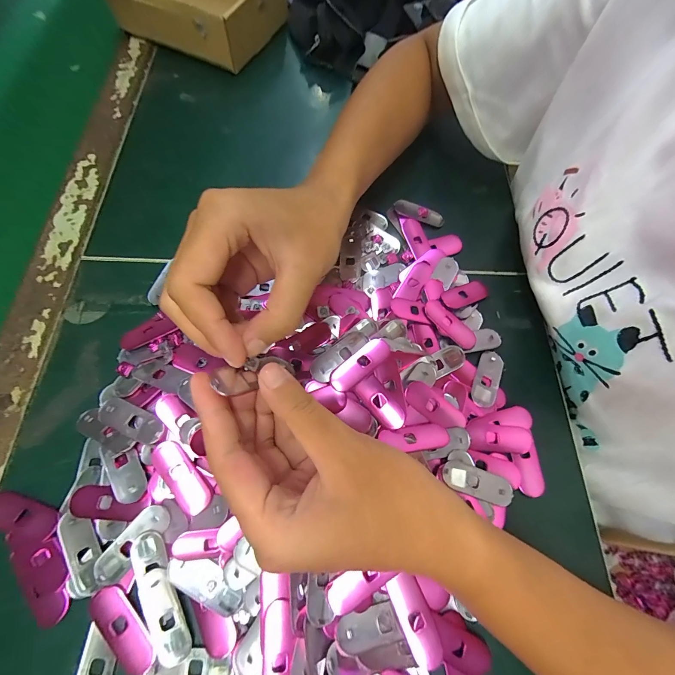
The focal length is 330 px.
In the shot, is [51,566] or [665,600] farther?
[665,600]

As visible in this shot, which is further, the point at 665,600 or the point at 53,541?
the point at 665,600

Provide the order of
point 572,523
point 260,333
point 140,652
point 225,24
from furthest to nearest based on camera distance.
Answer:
point 225,24 > point 572,523 > point 140,652 > point 260,333

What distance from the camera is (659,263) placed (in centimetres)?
18.9

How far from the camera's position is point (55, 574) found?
0.193m

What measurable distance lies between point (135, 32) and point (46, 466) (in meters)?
0.479

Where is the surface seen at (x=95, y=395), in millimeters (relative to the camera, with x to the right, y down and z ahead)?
(-177, 42, 238)

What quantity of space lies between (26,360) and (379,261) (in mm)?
290

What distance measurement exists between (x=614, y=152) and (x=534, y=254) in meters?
0.080

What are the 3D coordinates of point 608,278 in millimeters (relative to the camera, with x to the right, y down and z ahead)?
(185, -41, 223)

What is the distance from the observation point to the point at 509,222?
0.328m

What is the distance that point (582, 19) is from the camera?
0.649 feet

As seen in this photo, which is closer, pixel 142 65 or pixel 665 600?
pixel 142 65

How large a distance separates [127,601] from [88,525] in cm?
5.1

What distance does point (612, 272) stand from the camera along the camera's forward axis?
0.725ft

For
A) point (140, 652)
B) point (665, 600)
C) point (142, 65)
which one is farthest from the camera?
point (665, 600)

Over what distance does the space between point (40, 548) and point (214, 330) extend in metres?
0.187

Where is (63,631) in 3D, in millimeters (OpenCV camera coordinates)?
(-158, 170, 188)

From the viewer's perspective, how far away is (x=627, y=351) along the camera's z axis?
20.3 cm

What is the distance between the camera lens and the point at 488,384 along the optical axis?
0.825 feet

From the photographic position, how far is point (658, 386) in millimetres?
189

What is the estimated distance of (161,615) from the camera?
7.40 inches

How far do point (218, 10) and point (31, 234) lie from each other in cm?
43.1
